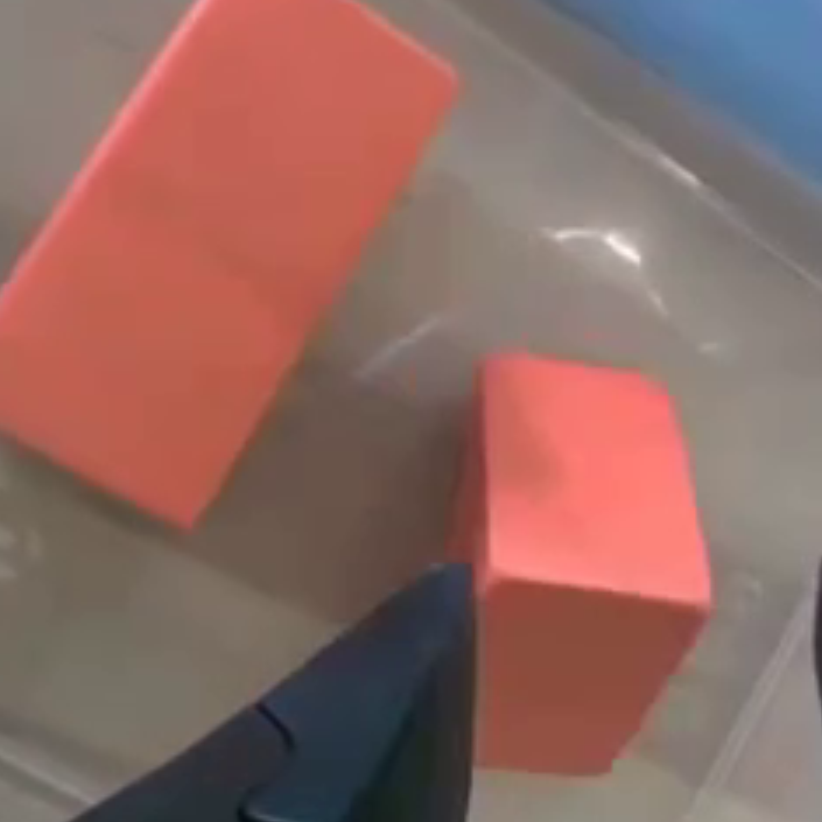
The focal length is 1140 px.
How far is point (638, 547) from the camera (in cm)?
14.1
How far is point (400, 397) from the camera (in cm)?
15.7
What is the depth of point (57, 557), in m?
0.144
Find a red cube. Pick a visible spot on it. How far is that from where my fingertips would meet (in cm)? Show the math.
Where the fingertips would meet: pixel (661, 606), depth ≈ 10.9 cm
Red cube: pixel (582, 557), depth ≈ 13.7 cm
Ahead = object depth − fingertip depth = 13.7 − 10.9 = 2.8 cm
Right of the fingertips ≈ -0.7 cm
Down from the fingertips ≈ -0.1 cm
Distance = √(ahead² + right² + down²) = √(2.8² + (-0.7)² + (-0.1)²) = 2.9 cm
